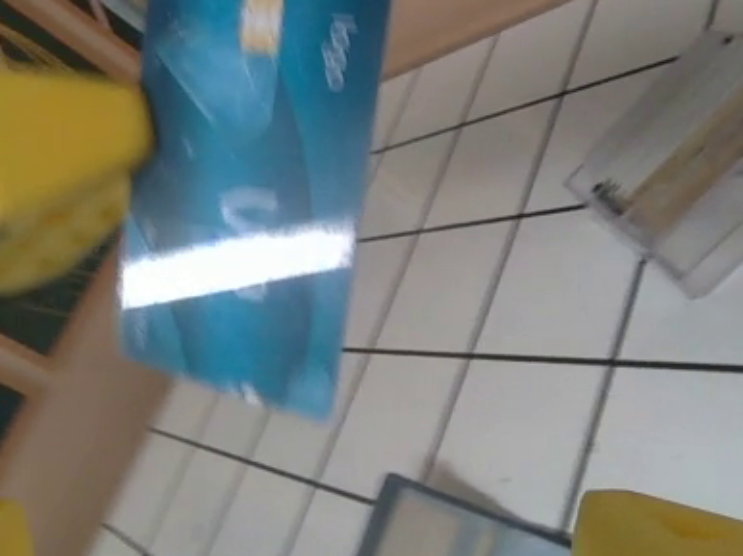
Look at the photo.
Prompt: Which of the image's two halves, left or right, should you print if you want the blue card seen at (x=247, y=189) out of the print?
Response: Right

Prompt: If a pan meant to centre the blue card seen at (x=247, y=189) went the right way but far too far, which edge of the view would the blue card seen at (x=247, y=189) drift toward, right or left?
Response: Right

